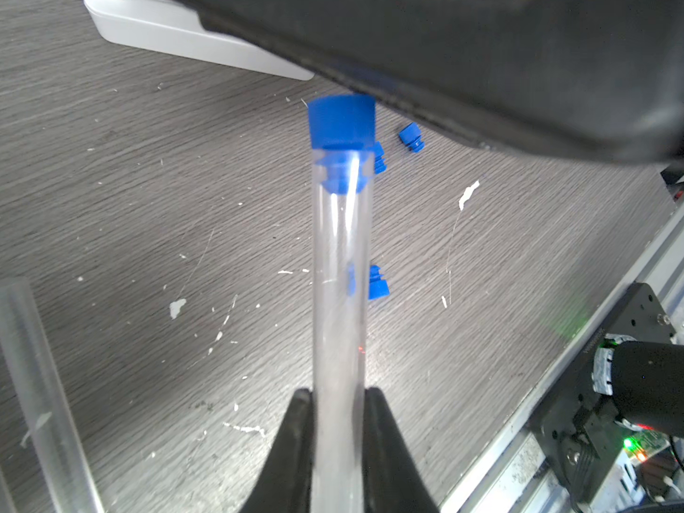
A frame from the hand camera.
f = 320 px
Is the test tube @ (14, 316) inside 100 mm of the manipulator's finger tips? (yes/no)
no
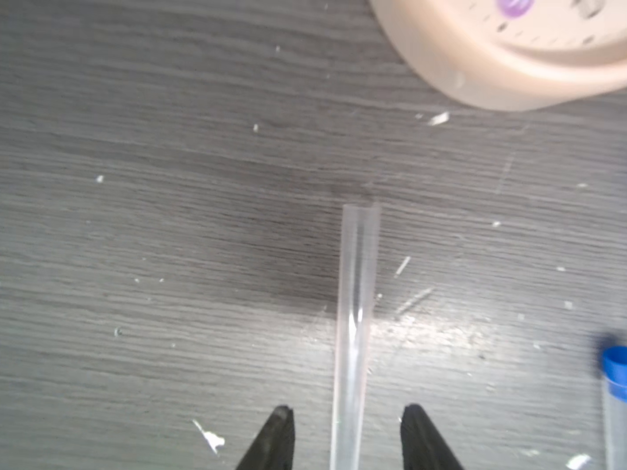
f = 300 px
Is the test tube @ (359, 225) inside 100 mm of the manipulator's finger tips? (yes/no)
yes
